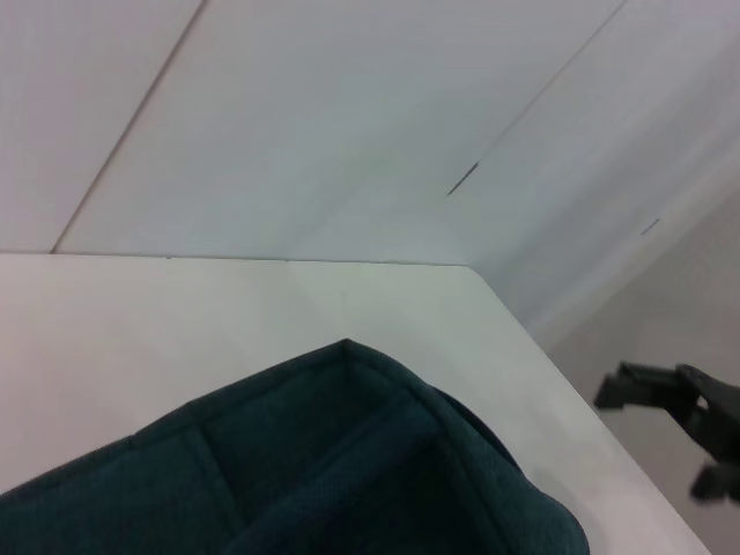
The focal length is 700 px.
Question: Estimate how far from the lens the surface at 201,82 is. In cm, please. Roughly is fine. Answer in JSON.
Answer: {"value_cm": 40}

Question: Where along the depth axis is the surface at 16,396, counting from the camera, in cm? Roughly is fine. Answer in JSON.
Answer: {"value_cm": 37}

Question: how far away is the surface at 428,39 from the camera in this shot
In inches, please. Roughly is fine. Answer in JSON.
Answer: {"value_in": 19}

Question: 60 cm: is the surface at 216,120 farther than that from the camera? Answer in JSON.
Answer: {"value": false}

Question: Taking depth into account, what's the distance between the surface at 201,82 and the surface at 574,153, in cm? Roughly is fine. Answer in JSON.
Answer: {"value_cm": 52}

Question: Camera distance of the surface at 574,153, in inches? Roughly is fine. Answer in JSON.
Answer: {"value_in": 31}

